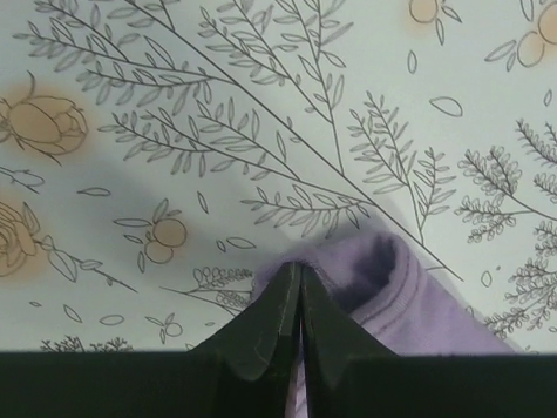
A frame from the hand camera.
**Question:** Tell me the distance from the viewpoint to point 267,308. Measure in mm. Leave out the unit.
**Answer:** 103

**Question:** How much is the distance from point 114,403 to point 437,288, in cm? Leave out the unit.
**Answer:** 14.7

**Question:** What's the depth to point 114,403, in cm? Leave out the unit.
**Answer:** 3.2

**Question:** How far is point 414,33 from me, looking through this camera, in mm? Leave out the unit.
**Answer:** 127

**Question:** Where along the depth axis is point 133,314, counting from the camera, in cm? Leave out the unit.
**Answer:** 15.2

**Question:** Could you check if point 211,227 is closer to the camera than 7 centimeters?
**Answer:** No

